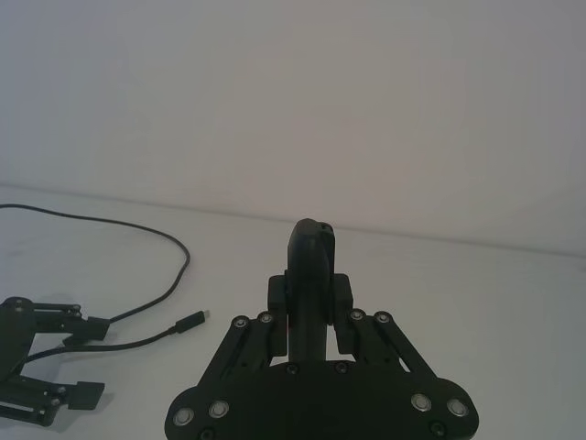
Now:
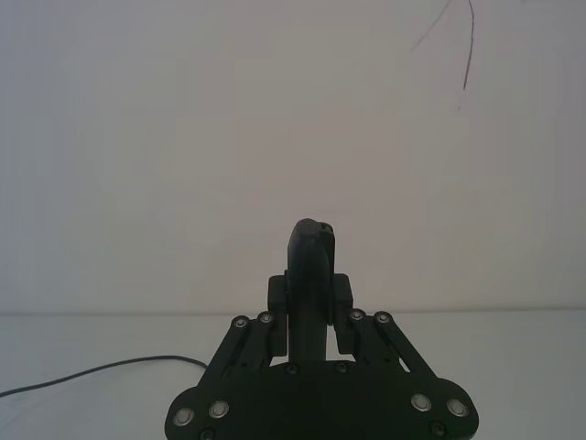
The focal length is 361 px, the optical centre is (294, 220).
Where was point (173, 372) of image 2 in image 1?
[169, 251]
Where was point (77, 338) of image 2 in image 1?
[77, 211]
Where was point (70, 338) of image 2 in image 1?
[71, 210]
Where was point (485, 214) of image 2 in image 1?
[508, 145]
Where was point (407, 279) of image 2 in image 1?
[414, 202]
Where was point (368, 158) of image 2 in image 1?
[399, 63]
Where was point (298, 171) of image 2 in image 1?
[322, 68]
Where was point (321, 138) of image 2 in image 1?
[354, 34]
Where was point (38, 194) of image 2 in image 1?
[46, 56]
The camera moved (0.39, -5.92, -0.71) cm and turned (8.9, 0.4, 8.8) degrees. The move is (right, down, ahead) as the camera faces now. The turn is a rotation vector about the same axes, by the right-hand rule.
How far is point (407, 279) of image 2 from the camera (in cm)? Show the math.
In image 1: (414, 202)
Lens distortion: small
Corrected for the turn = (414, 202) rotated by (-8.9, -0.4, -8.8) degrees = (411, 240)
Disparity in y = 240 - 279 = -39 px
Pixels from centre = 240 - 220 = 20 px
Depth = (focal length * move down - pixels from centre * move ahead) / disparity = (361 * (-5.92) - 20 * (-0.71)) / (-39) = (-2137.12 - (-14.2)) / (-39) = -2122.92 / (-39) = 54.4 cm
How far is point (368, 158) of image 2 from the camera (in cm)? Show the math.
In image 1: (399, 63)
Lens distortion: small
Corrected for the turn = (399, 63) rotated by (-8.9, -0.4, -8.8) degrees = (371, 113)
Disparity in y = 113 - 158 = -45 px
Pixels from centre = 113 - 220 = -107 px
Depth = (focal length * move down - pixels from centre * move ahead) / disparity = (361 * (-5.92) - (-107) * (-0.71)) / (-45) = (-2137.12 - 75.97) / (-45) = -2213.09 / (-45) = 49.2 cm
